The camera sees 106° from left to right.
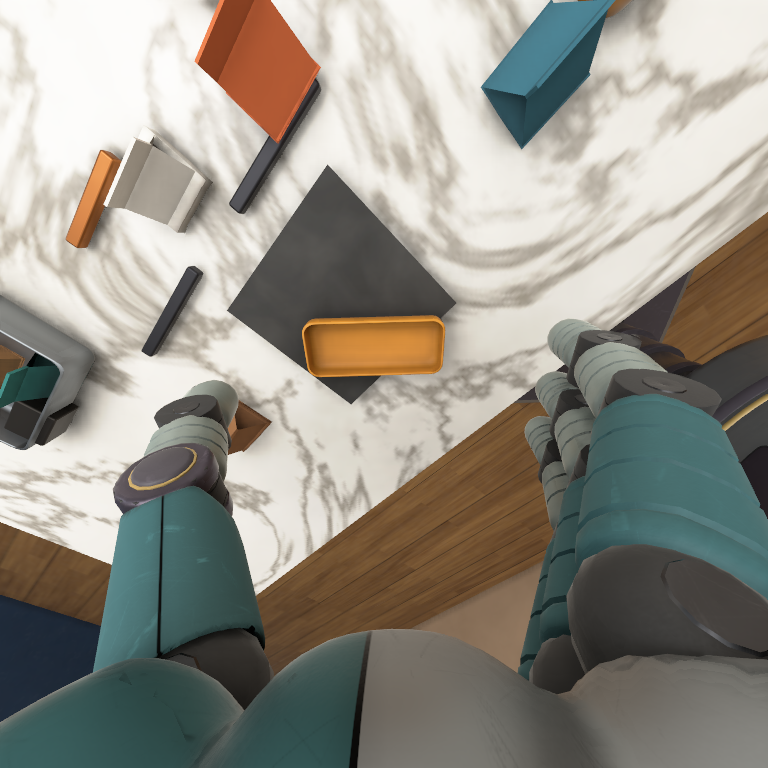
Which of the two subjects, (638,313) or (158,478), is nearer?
(158,478)

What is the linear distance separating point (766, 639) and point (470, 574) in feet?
8.249

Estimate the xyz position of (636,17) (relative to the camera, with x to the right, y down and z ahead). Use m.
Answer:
(0.157, -0.228, 0.179)

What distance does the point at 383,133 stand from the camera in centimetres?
20.4

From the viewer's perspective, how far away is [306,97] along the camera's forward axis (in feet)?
0.615

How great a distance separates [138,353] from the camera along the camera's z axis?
0.279 metres

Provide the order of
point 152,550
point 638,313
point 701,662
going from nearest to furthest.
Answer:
1. point 701,662
2. point 152,550
3. point 638,313

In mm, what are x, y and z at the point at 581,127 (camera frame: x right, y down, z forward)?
(139, -181, 204)

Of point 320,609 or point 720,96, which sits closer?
point 720,96

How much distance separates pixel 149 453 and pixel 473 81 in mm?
293

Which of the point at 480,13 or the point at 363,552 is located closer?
the point at 480,13

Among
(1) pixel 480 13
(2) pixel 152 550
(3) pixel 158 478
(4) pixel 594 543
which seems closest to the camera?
(4) pixel 594 543

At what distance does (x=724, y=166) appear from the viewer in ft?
0.707

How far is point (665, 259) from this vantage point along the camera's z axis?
0.245m

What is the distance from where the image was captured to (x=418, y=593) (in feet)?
7.204

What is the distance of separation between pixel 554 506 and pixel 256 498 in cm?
34.8

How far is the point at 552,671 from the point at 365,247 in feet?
0.796

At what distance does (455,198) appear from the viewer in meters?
0.223

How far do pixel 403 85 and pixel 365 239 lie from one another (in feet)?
0.316

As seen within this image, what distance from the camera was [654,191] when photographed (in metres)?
0.222

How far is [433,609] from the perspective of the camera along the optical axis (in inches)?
90.88

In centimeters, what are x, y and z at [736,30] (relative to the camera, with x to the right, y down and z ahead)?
(22.3, -22.3, 18.3)

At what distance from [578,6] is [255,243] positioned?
24.6 centimetres
